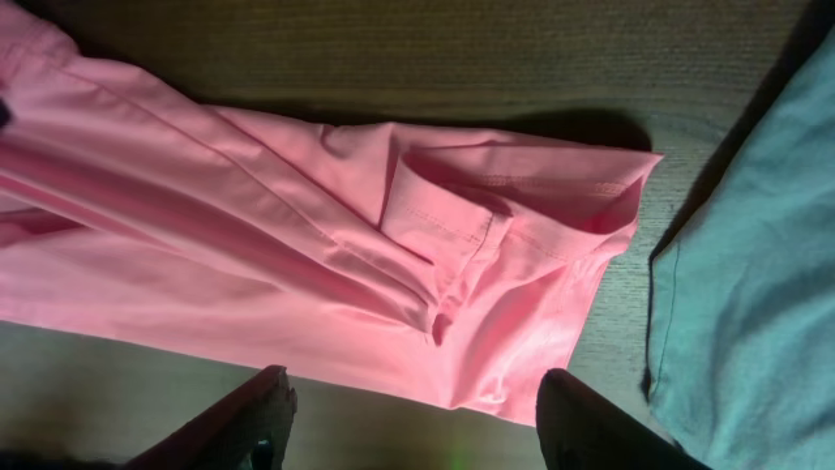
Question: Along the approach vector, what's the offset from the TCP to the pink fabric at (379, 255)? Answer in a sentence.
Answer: Looking down the gripper's axis, the fingertips are behind the pink fabric by 11.6 cm.

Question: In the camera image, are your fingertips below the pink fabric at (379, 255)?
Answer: Yes.

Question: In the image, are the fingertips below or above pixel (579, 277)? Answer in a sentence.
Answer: In the image, the fingertips are below pixel (579, 277).

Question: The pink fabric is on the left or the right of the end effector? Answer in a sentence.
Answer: Relative to the end effector, the pink fabric falls on the left.

